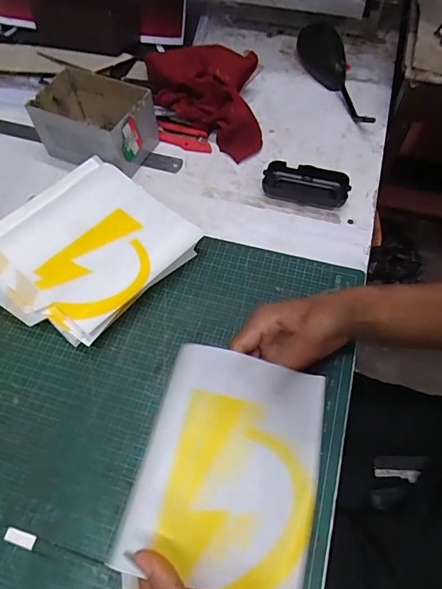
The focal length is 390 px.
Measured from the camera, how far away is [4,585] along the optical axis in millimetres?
332

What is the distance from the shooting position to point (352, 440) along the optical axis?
48.0 centimetres

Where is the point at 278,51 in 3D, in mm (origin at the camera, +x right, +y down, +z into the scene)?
(112, -479, 777)

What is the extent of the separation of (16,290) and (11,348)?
0.065 m

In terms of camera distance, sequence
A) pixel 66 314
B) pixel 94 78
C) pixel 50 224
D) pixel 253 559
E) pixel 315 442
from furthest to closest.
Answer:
pixel 94 78 > pixel 50 224 > pixel 66 314 > pixel 315 442 > pixel 253 559

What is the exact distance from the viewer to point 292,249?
0.496m

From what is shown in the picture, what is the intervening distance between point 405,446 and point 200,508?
28.5 cm

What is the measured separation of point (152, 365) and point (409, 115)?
53.9cm

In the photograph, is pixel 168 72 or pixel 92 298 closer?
pixel 92 298

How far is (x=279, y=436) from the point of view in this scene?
0.327 meters

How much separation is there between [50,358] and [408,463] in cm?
42.0

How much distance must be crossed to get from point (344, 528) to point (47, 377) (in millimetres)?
372

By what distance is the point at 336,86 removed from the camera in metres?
0.668

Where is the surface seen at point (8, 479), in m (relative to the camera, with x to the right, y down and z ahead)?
(-0.201, 0.175, 0.373)

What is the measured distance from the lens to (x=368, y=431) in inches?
19.09

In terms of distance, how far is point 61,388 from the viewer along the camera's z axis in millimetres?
415

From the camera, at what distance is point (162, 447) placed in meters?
0.320

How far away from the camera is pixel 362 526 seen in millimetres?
447

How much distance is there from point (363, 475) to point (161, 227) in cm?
38.2

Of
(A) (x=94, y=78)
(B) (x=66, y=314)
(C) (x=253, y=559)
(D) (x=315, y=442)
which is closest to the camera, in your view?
(C) (x=253, y=559)

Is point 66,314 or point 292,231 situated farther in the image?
point 292,231

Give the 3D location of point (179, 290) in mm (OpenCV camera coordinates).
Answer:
(-49, -5, 471)

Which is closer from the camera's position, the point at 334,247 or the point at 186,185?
the point at 334,247
